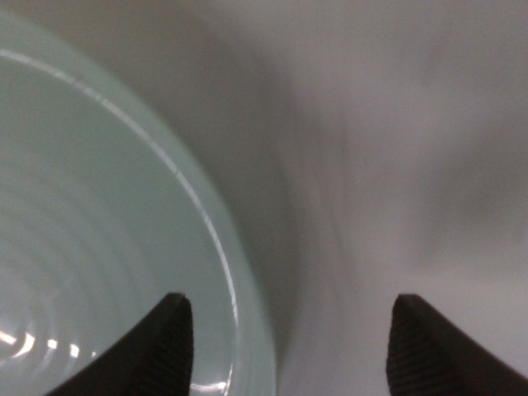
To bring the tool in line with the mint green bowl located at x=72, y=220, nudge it left.
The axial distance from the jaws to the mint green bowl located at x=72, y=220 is 3.6 centimetres.
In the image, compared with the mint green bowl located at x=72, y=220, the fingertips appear lower.
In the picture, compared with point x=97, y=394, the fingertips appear higher.
